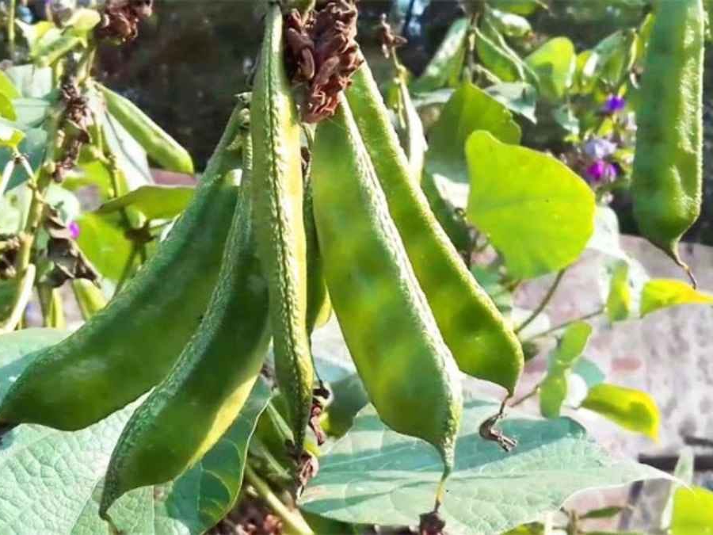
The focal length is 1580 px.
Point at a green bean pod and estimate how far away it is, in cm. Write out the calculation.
Position in the image: (380, 292)
Opposite edges: (323, 121), (440, 495)
Span in pixels = sqrt((440 - 323)**2 + (495 - 121)**2) = 392 px
True span ~ 8.3 cm
Distance = focal length * true span / span in pixels = 1580 * 8.3 / 392 = 33.5 cm
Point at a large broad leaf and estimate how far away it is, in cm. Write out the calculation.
Position in the image: (475, 479)
Opposite edges: (310, 486), (663, 474)
Span in pixels = sqrt((663 - 310)**2 + (486 - 474)**2) = 353 px
True span ~ 9.7 cm
Distance = focal length * true span / span in pixels = 1580 * 9.7 / 353 = 43.4 cm
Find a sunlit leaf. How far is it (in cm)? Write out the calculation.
Position in the image: (528, 206)
Opposite edges: (469, 137), (573, 259)
Span in pixels = sqrt((573 - 469)**2 + (259 - 137)**2) = 160 px
True span ~ 5.3 cm
Distance = focal length * true span / span in pixels = 1580 * 5.3 / 160 = 52.3 cm
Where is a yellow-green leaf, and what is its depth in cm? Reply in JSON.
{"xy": [671, 295], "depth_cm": 59.8}
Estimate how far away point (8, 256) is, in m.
0.483
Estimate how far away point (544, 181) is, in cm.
51.2
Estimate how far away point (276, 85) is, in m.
0.331
